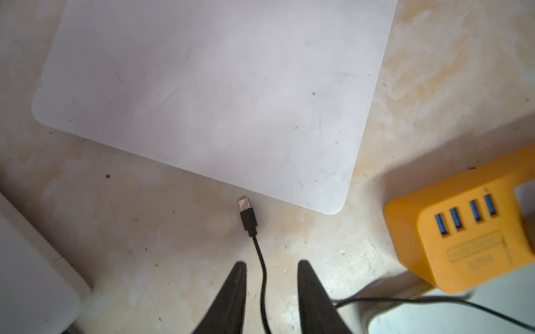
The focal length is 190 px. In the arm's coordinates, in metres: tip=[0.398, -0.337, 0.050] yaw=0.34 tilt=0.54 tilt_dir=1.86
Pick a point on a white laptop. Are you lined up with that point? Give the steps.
White laptop: at (217, 101)
Spot straight below the gripper: (267, 244)
Offset right in the picture ≈ -0.032 m
Offset up in the picture ≈ 0.091 m
Picture right, in the arm's axes = (cos(yaw), sin(yaw)) = (cos(0.34), sin(0.34)) = (0.943, 0.333)
Picture up, in the arm's axes = (-sin(yaw), cos(yaw)) = (-0.333, 0.943)
Move = offset right × picture right + offset up × picture up = -0.032 × (0.943, 0.333) + 0.091 × (-0.333, 0.943) = (-0.060, 0.075) m
Goal = tip + move = (0.398, -0.337) + (-0.060, 0.075) = (0.338, -0.262) m
Length of the move = √((-0.060)² + 0.075²) = 0.096 m
Lined up (within 0.02 m)? 0.096 ≥ 0.02, so no
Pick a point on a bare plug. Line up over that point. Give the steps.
Bare plug: at (247, 212)
Spot straight below the gripper: (267, 244)
Offset right in the picture ≈ -0.014 m
Offset up in the picture ≈ 0.022 m
Picture right, in the arm's axes = (cos(yaw), sin(yaw)) = (cos(0.34), sin(0.34)) = (0.943, 0.333)
Picture up, in the arm's axes = (-sin(yaw), cos(yaw)) = (-0.333, 0.943)
Move = offset right × picture right + offset up × picture up = -0.014 × (0.943, 0.333) + 0.022 × (-0.333, 0.943) = (-0.021, 0.016) m
Goal = tip + move = (0.398, -0.337) + (-0.021, 0.016) = (0.377, -0.321) m
Length of the move = √((-0.021)² + 0.016²) = 0.026 m
Lined up before moving (within 0.02 m)? 0.026 ≥ 0.02, so no
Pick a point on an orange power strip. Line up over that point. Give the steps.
Orange power strip: at (463, 237)
Spot straight below the gripper: (267, 244)
Offset right in the picture ≈ 0.112 m
Offset up in the picture ≈ 0.011 m
Picture right, in the arm's axes = (cos(yaw), sin(yaw)) = (cos(0.34), sin(0.34)) = (0.943, 0.333)
Picture up, in the arm's axes = (-sin(yaw), cos(yaw)) = (-0.333, 0.943)
Move = offset right × picture right + offset up × picture up = 0.112 × (0.943, 0.333) + 0.011 × (-0.333, 0.943) = (0.102, 0.048) m
Goal = tip + move = (0.398, -0.337) + (0.102, 0.048) = (0.500, -0.289) m
Length of the move = √(0.102² + 0.048²) = 0.113 m
Lined up before moving (within 0.02 m)? 0.113 ≥ 0.02, so no
